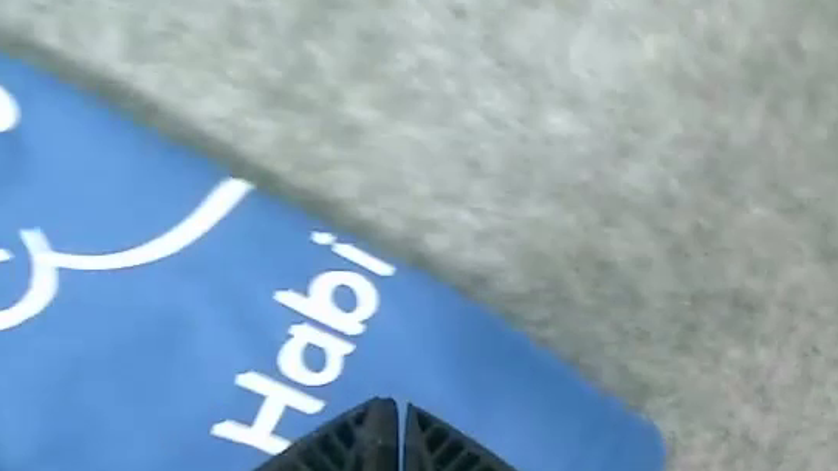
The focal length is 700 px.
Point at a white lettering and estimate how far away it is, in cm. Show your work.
Location: (299, 355)
Endpoints: (285, 344), (341, 370)
Size in the image = √((341 − 285)² + (370 − 344)²) = 62 px
True size ≈ 1.5 cm
Depth = focal length × true size / size in the image = 700 × 1.5 / 62 = 16.9 cm
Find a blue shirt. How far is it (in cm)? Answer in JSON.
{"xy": [123, 402], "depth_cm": 16.4}
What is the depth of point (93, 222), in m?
0.157
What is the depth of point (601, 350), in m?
0.175
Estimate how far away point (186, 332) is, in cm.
16.2
